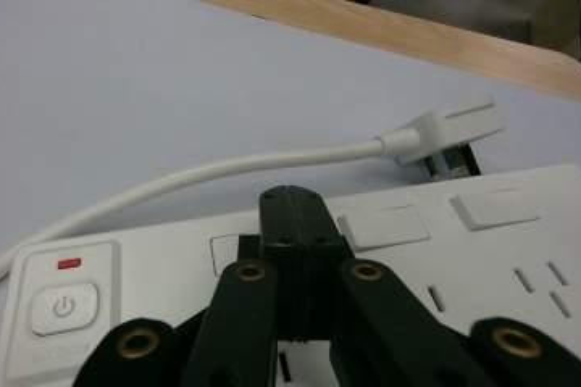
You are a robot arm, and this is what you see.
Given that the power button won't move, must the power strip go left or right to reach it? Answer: left
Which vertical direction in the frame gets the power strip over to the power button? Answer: down
